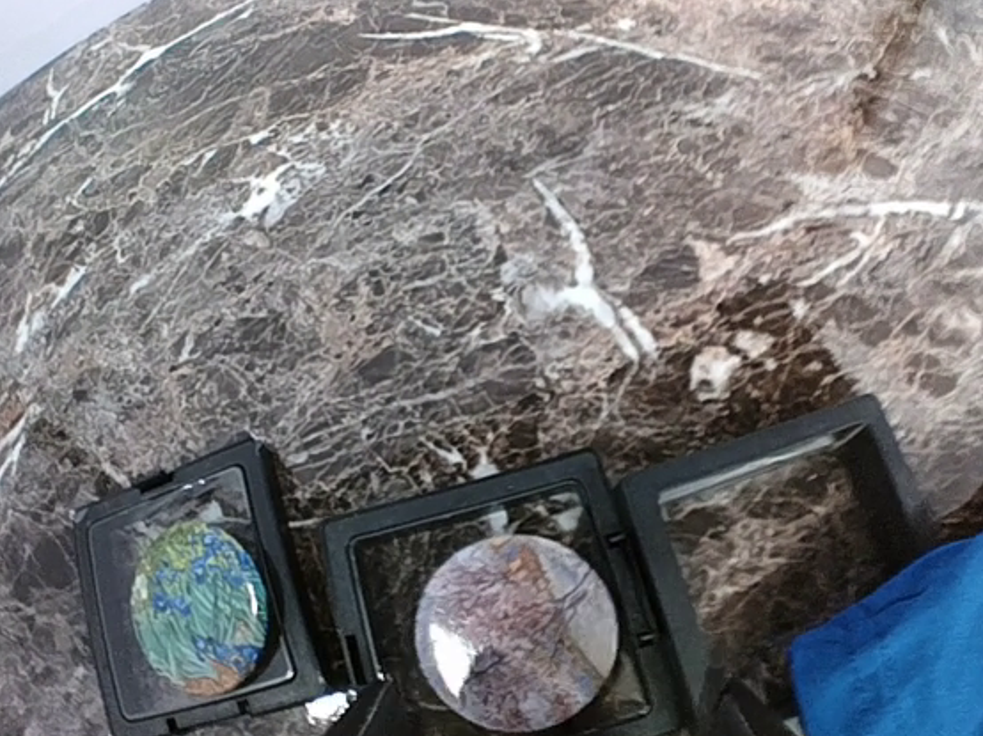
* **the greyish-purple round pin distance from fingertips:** 3.4 centimetres
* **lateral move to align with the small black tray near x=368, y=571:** left 4.2 centimetres
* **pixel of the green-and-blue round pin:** x=199, y=603
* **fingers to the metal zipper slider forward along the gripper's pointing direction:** metal zipper slider not found
